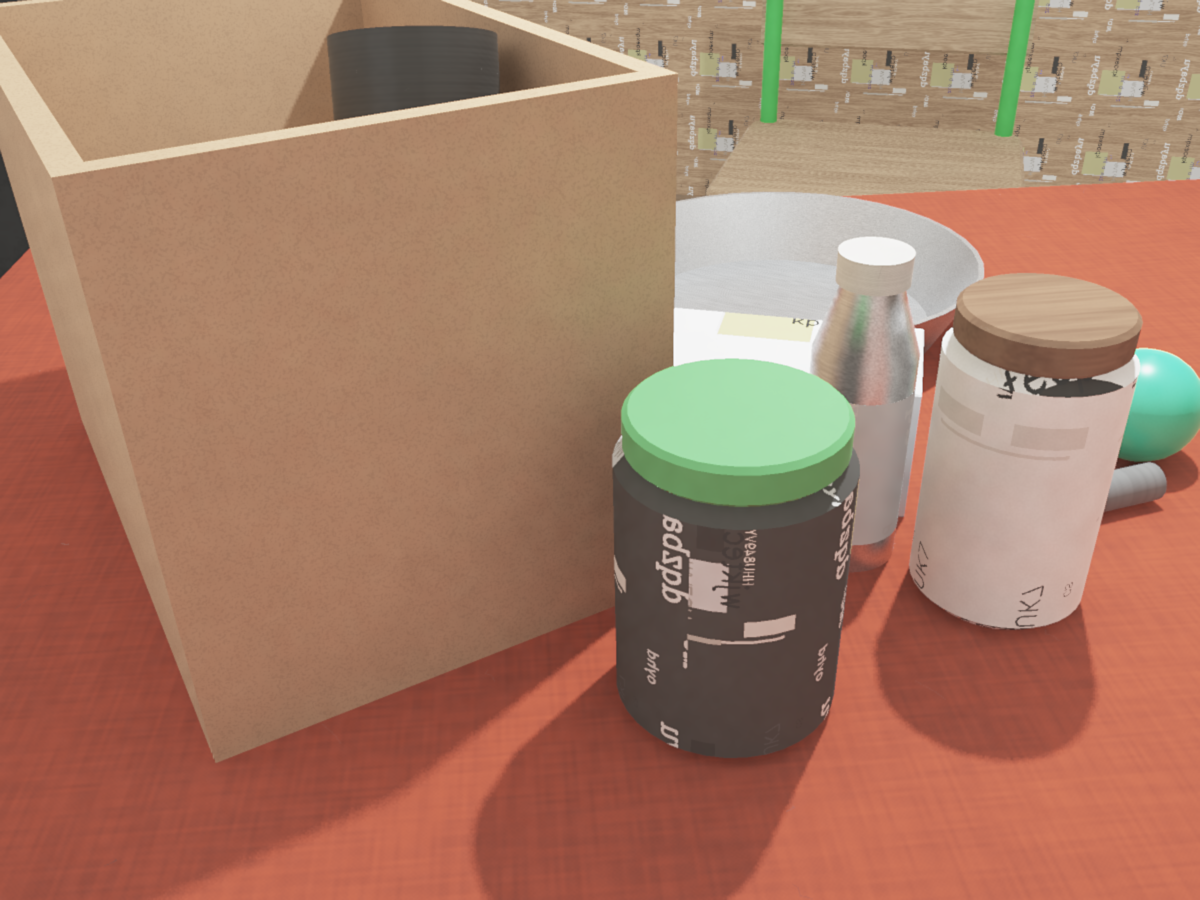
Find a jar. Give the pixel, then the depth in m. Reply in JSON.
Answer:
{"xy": [732, 553], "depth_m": 0.357}

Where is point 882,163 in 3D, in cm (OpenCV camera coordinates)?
(42.6, -43.2, 170.5)

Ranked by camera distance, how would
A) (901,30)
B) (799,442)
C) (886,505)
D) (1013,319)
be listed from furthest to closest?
1. (901,30)
2. (886,505)
3. (1013,319)
4. (799,442)

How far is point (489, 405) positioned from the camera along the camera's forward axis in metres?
0.406

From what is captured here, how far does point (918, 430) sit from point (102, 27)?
18.12 inches

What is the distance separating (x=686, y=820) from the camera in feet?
1.274

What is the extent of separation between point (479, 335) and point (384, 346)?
1.36 inches

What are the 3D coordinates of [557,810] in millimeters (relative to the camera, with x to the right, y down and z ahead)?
(-15, 125, 393)

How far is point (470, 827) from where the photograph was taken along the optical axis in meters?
0.388

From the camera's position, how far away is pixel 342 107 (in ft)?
1.438

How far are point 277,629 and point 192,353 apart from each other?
0.367 ft

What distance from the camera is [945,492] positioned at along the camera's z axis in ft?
1.478

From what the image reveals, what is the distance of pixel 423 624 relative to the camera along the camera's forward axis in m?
0.437

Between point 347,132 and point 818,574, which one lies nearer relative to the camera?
point 347,132

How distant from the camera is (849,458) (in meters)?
0.370

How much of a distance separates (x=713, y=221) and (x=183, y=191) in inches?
20.86

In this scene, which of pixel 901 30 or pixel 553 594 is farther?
pixel 901 30

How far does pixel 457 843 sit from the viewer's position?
0.382 meters
